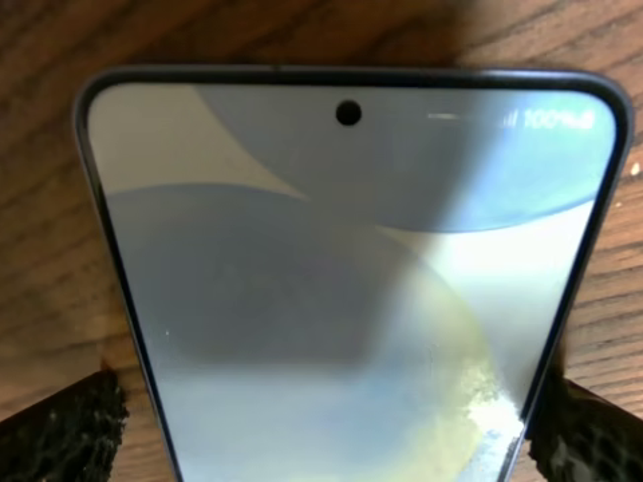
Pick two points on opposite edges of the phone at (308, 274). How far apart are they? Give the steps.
Physical span ≈ 8.2 cm
Opposite edges: (117, 272), (580, 278)
Apparent span = √((580 − 117)² + (278 − 272)²) = 463 px
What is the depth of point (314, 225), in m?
0.071
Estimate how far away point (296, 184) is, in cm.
6.8
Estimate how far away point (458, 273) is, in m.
0.076
